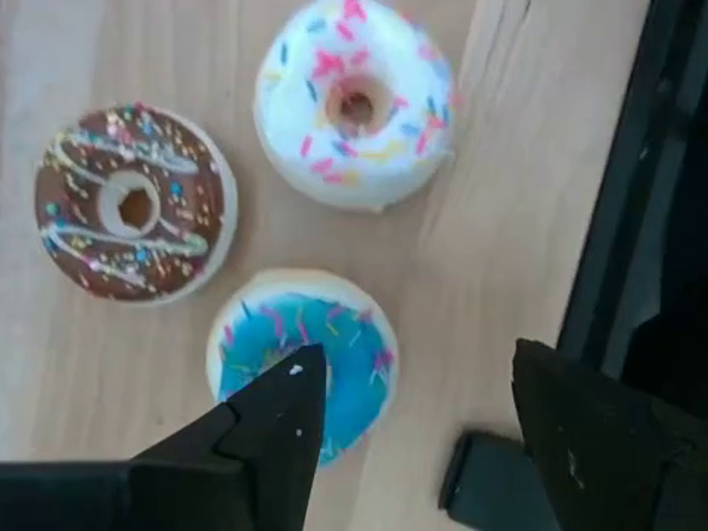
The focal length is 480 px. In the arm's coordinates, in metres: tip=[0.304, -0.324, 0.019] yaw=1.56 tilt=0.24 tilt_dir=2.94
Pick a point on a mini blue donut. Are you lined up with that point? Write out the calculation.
Mini blue donut: at (273, 322)
Where the gripper would land: (403, 327)
Offset right in the picture ~ -0.034 m
Offset up in the picture ~ 0.005 m
Picture right, in the arm's axes = (cos(yaw), sin(yaw)) = (cos(1.56), sin(1.56)) = (0.011, 1.000)
Picture up, in the arm's axes = (-sin(yaw), cos(yaw)) = (-1.000, 0.011)
Move = offset right * picture right + offset up * picture up = -0.034 * (0.011, 1.000) + 0.005 * (-1.000, 0.011) = (-0.005, -0.034) m
Goal = tip + move = (0.304, -0.324) + (-0.005, -0.034) = (0.299, -0.358) m
Length of the move = sqrt((-0.005)**2 + (-0.034)**2) = 0.034 m
Lined up (within 0.02 m)? 0.034 >= 0.02, so no
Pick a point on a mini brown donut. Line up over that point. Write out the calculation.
Mini brown donut: at (136, 185)
Where the gripper would land: (403, 327)
Offset right in the picture ~ -0.066 m
Offset up in the picture ~ 0.039 m
Picture right, in the arm's axes = (cos(yaw), sin(yaw)) = (cos(1.56), sin(1.56)) = (0.011, 1.000)
Picture up, in the arm's axes = (-sin(yaw), cos(yaw)) = (-1.000, 0.011)
Move = offset right * picture right + offset up * picture up = -0.066 * (0.011, 1.000) + 0.039 * (-1.000, 0.011) = (-0.040, -0.066) m
Goal = tip + move = (0.304, -0.324) + (-0.040, -0.066) = (0.264, -0.390) m
Length of the move = sqrt((-0.040)**2 + (-0.066)**2) = 0.077 m
Lined up before moving (within 0.02 m)? 0.077 >= 0.02, so no
